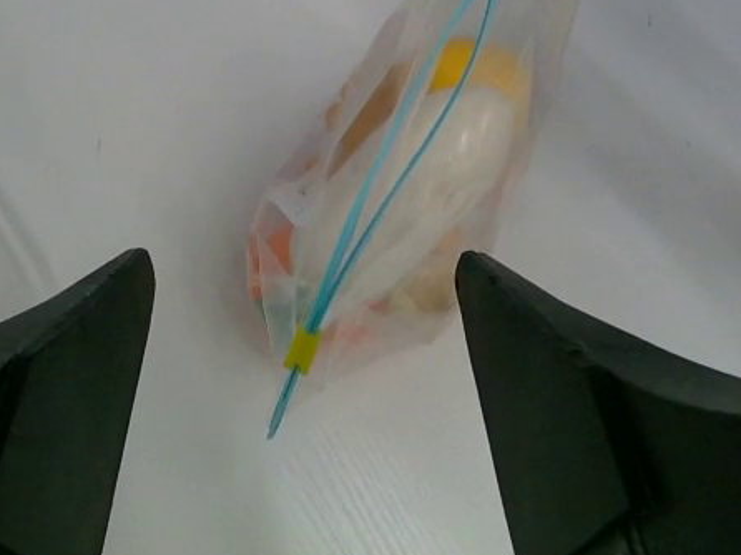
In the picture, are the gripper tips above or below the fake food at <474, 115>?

In the picture, the gripper tips are below the fake food at <474, 115>.

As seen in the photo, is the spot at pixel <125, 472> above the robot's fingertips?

No.

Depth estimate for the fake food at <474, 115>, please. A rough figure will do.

Looks like 275 mm.

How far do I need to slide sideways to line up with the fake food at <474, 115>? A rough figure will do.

About 67 mm to the right, I think.

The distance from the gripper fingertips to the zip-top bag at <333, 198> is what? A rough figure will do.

The gap is 141 mm.

